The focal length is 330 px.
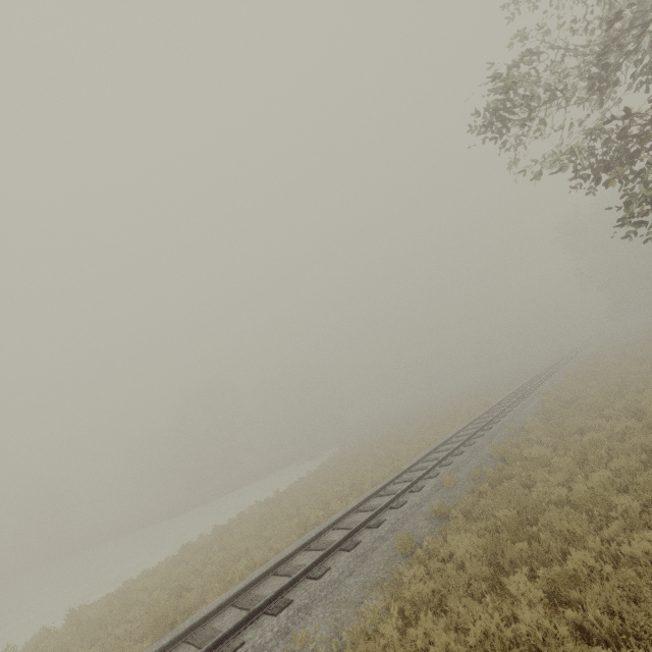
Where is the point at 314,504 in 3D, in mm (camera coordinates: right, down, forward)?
(-598, 9126, 16641)

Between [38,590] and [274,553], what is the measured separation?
1277 inches

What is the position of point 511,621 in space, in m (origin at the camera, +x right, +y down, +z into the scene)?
(2.90, 4.61, 5.08)

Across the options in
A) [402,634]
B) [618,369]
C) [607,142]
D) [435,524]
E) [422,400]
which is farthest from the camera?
[422,400]

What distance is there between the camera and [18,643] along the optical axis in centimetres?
1559

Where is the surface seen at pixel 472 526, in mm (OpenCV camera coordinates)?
(3651, 4999, 8141)

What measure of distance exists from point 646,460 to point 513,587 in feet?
19.6

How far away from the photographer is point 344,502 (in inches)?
591

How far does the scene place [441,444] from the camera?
1673cm

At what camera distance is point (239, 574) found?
1046 centimetres

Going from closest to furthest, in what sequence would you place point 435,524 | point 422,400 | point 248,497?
point 435,524, point 248,497, point 422,400

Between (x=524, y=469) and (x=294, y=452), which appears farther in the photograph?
(x=294, y=452)

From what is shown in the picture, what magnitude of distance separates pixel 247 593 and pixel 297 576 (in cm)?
164

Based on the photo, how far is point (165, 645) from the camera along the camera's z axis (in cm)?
704

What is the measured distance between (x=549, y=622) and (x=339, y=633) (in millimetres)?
3515

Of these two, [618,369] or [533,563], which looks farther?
[618,369]

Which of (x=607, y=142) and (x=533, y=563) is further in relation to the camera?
(x=607, y=142)

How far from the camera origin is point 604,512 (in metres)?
6.71
